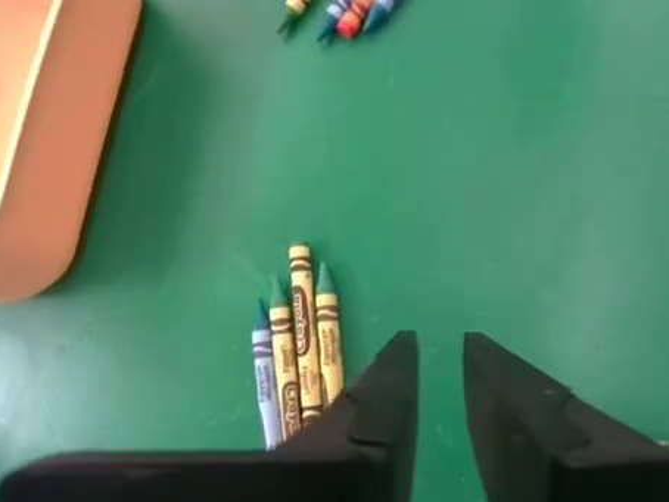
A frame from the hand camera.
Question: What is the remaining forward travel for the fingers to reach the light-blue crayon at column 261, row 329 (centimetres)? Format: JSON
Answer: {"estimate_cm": 8.0}

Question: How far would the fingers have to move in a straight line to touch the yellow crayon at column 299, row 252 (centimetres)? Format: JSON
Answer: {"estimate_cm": 10.6}

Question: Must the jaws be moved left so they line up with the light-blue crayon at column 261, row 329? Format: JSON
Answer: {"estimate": true}

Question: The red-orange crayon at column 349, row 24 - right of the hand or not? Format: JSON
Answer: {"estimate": false}

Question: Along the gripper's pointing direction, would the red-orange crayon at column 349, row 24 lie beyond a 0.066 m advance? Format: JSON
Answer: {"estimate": true}

